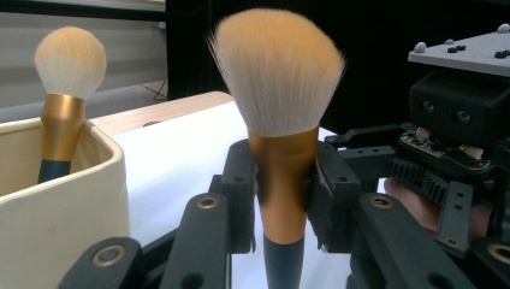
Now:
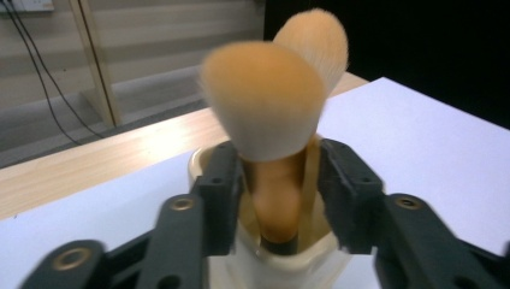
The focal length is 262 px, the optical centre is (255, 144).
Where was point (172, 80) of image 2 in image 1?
hidden
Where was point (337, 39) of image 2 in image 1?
[84, 47]
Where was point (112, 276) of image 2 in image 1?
on the gripper
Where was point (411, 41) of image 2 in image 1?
hidden
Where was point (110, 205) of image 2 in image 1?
out of view
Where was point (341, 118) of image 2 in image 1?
[197, 129]
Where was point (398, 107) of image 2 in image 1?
hidden
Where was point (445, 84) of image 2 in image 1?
hidden
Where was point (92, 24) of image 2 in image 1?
out of view
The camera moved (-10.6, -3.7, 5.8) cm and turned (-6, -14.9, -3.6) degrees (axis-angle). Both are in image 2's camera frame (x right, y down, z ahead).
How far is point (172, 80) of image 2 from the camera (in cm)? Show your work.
Same point in image 1: hidden, so can't triangulate
Depth: about 159.2 cm
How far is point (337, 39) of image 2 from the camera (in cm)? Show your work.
Same point in image 1: (84, 47)
Lens distortion: small
Corrected for the turn = (84, 47) rotated by (6, 14.9, 3.6) degrees = (170, 20)
Shift in x = 170 - 337 = -167 px
Pixels from centre = 170 - 255 = -85 px
Depth = (focal length * move right - pixels from centre * move ahead) / shift = (262 * (-10.6) - (-85) * 5.8) / (-167) = (-2777.2 - (-493)) / (-167) = -2284.2 / (-167) = 13.7 cm
